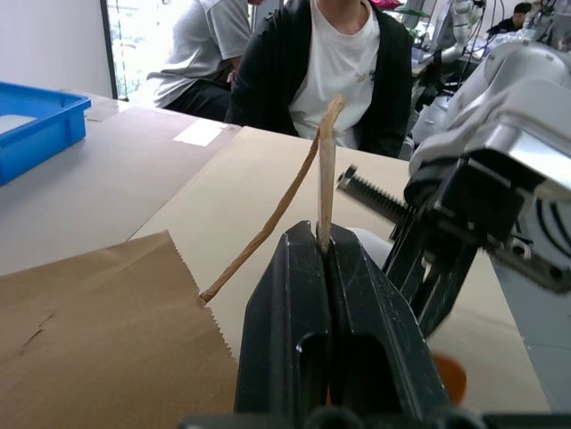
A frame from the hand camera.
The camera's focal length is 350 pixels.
### Report the depth value at the spot at pixel (156, 103).
Somewhere near 136.9 centimetres.

### How far would I have to move to get from the spot at pixel (302, 49) to the spot at pixel (384, 109) in a straight line?
I'd say 27.9 centimetres.

### Please compare the spot at pixel (463, 258) and the spot at pixel (302, 49) and say which is nearer to the camera.
The spot at pixel (463, 258), it seems.

### Depth estimate for the spot at pixel (277, 88), please.
The depth is 92.3 centimetres.

### How much distance lies between the spot at pixel (156, 103) and the spot at pixel (463, 258), point to point?
They're about 141.8 centimetres apart.

### Can you tell how far the spot at pixel (57, 133) is from the camera?
About 48.8 centimetres from the camera.

### Need to know the nearer one: the spot at pixel (158, 162) or the spot at pixel (384, 109).
The nearer one is the spot at pixel (158, 162).

